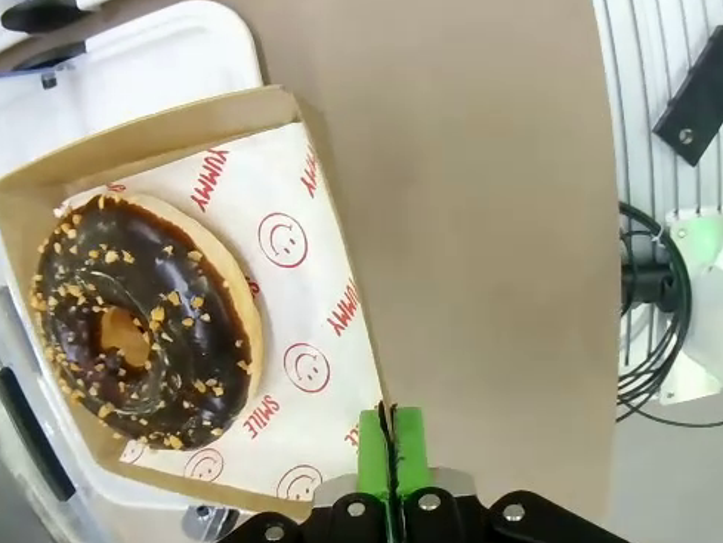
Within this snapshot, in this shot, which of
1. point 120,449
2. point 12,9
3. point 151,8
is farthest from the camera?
point 151,8

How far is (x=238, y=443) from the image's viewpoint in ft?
0.584

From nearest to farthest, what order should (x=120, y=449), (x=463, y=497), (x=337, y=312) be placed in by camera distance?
(x=463, y=497)
(x=337, y=312)
(x=120, y=449)

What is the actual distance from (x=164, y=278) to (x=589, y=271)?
0.347 m

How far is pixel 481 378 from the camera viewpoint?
444 millimetres

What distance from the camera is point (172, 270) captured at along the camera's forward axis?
144 millimetres

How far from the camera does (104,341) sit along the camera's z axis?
16.7cm

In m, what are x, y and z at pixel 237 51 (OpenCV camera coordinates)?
(-0.084, -0.151, 0.339)

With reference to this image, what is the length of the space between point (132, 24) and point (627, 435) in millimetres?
1508

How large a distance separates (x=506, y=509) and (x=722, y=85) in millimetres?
542

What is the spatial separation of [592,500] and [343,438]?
0.448 m

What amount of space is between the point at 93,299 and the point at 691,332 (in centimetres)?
57.8

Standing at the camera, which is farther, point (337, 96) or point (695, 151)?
point (695, 151)

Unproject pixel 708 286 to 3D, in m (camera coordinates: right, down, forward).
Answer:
(0.374, 0.013, 0.493)

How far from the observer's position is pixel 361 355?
154 mm

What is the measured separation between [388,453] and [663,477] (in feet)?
5.473

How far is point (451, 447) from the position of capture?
475 mm

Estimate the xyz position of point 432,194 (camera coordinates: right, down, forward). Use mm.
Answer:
(52, -57, 390)

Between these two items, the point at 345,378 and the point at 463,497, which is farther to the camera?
the point at 345,378

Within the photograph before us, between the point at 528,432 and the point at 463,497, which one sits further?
the point at 528,432

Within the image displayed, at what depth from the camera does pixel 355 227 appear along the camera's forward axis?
1.328 ft

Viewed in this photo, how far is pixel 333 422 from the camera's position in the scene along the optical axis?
0.536ft

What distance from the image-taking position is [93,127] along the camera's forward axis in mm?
384
